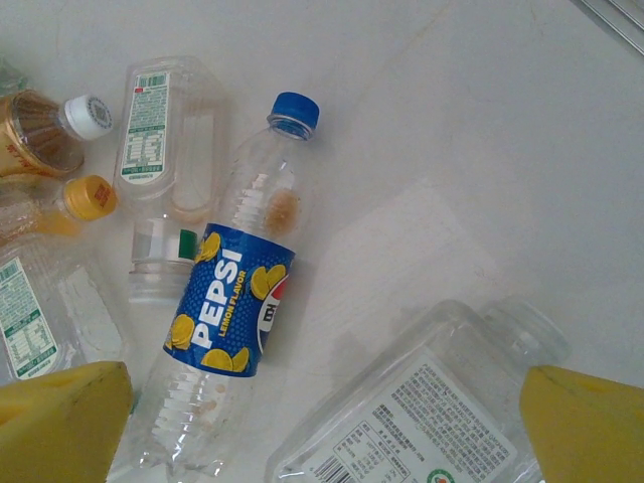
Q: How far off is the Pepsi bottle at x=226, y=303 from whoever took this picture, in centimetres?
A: 21.1
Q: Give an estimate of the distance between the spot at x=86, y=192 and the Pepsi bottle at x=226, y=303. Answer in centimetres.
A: 13.7
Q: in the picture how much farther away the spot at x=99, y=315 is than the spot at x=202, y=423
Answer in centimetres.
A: 6.2
